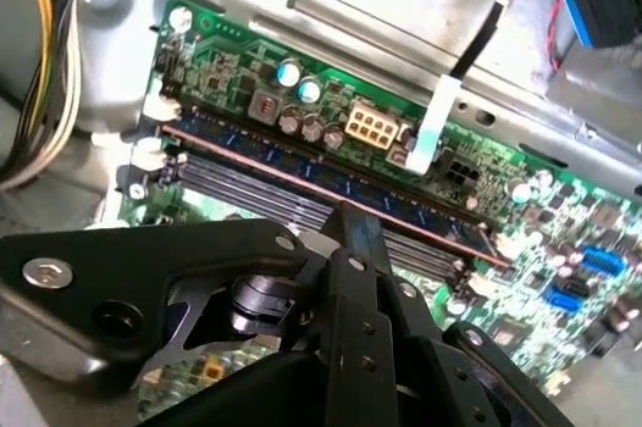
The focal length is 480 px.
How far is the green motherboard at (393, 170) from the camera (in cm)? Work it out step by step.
Actual span ≈ 25.0 cm
Endpoints: (160, 24), (639, 324)
Apparent span = √((639 - 160)² + (324 - 24)²) = 565 px
Depth = focal length × actual span / apparent span = 480 × 25.0 / 565 = 21.2 cm
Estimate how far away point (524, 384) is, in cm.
10.7
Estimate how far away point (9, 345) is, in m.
0.07
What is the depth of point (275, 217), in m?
0.21
